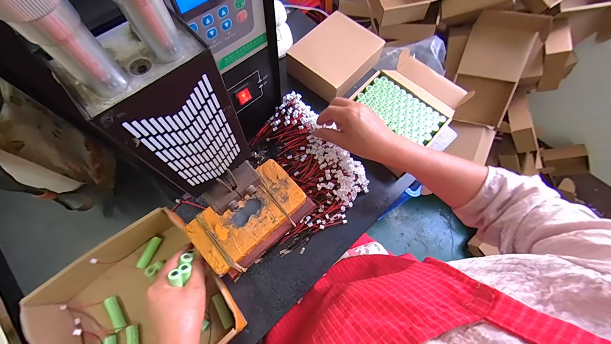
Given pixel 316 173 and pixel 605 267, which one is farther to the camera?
pixel 316 173

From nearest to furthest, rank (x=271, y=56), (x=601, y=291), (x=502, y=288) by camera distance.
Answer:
1. (x=601, y=291)
2. (x=502, y=288)
3. (x=271, y=56)

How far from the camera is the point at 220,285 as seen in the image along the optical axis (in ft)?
1.111

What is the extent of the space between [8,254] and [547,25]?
4.133 ft

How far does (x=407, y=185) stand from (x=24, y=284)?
2.074 feet

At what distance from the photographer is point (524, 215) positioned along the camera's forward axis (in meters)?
0.301

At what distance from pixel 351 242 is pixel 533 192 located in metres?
0.248

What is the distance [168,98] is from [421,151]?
0.315m

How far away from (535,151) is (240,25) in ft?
3.381

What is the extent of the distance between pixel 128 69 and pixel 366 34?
1.697 ft

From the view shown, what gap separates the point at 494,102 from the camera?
0.798 m

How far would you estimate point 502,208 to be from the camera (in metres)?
0.338

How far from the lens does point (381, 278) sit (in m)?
0.291

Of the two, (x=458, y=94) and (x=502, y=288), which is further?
(x=458, y=94)

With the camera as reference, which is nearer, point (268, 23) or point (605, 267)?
point (605, 267)

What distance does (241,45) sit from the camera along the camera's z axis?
30.0cm

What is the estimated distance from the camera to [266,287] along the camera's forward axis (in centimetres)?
40.0

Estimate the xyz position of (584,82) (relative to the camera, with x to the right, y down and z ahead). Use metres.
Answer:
(0.884, -0.282, 0.823)

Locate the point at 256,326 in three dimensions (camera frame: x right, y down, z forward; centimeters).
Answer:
(-7.2, 22.7, 38.1)

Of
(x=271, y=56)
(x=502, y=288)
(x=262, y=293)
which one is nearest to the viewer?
(x=502, y=288)

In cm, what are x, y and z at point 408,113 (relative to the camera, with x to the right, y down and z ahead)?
(18.8, -10.7, 47.3)

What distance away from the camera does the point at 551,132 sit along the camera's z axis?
106.5 centimetres

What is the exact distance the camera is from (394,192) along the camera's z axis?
1.526 ft
